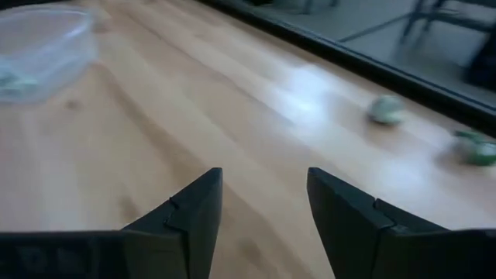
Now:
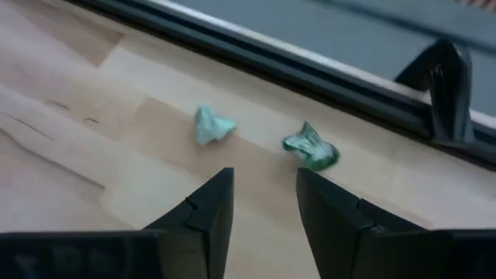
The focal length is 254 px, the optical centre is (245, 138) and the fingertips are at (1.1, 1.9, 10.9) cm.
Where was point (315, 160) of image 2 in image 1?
[477, 157]
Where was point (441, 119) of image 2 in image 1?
out of view
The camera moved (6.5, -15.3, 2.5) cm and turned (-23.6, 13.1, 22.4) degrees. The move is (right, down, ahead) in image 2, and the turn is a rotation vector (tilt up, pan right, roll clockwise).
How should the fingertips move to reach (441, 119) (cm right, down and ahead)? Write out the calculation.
Match in image 1: out of view, so can't triangulate
Depth by eye ≈ 16.8 cm
Right of the camera ≈ 13.2 cm
Down from the camera ≈ -1.2 cm
From the fingertips = (right, down, depth) - fingertips = (13.2, -1.2, 16.8) - (1.1, 1.9, 10.9) = (12.1, -3.1, 5.9) cm
Between the fingers? no
